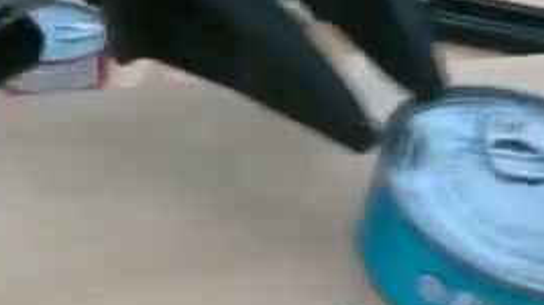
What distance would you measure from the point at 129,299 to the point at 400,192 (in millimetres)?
72

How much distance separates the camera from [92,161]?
20.3 cm

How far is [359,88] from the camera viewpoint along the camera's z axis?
0.838 feet

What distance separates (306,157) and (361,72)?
0.062m

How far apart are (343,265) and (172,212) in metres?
0.051

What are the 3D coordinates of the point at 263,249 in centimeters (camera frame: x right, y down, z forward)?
(-0.2, 2.7, 18.3)

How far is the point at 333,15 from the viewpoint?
0.209m

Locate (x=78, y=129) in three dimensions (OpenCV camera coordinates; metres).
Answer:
(-0.061, -0.007, 0.215)

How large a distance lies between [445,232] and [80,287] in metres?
0.091

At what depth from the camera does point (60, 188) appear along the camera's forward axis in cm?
19.3

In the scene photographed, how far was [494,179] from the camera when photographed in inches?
6.58

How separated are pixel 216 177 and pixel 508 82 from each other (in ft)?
0.463

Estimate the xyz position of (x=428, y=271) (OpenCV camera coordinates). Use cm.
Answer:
(3.7, 2.8, 15.3)

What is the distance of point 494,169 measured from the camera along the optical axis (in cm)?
17.0

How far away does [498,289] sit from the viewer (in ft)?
0.471

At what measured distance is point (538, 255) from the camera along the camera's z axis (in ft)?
0.487

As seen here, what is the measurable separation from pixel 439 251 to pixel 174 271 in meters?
0.069

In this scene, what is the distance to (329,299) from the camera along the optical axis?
170 millimetres

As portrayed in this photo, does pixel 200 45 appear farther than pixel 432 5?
No
